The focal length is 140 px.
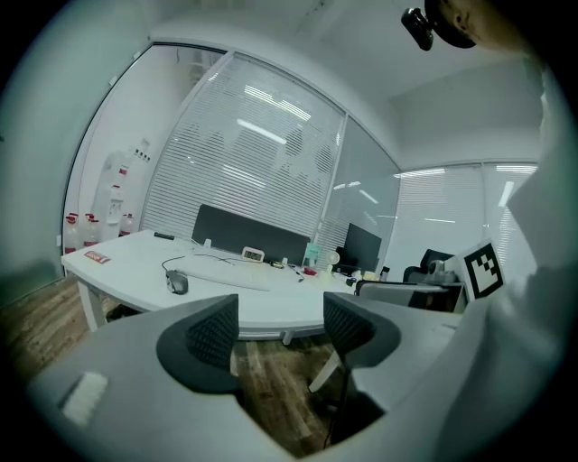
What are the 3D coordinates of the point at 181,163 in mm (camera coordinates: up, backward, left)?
(416, -679, 667)

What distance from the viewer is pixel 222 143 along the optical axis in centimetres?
77.0

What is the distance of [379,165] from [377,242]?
971mm

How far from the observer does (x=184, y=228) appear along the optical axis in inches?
28.90

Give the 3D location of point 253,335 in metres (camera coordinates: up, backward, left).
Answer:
(-0.918, -0.992, 0.296)

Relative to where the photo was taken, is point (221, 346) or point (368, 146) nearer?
point (221, 346)

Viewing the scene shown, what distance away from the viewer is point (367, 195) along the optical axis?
135.3 centimetres

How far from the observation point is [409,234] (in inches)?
57.47

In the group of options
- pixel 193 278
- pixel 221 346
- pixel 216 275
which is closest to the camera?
pixel 221 346

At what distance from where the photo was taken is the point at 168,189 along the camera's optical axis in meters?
0.665

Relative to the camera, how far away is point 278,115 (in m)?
0.897

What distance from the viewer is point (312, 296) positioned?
58.9 centimetres

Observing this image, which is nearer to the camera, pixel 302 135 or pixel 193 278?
pixel 193 278

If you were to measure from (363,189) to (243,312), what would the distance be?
1.512 metres

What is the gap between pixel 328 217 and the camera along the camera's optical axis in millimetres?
1153

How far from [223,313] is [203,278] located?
460 mm

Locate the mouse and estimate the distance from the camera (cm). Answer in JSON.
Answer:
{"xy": [178, 283], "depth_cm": 30.3}

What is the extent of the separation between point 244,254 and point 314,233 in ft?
1.917
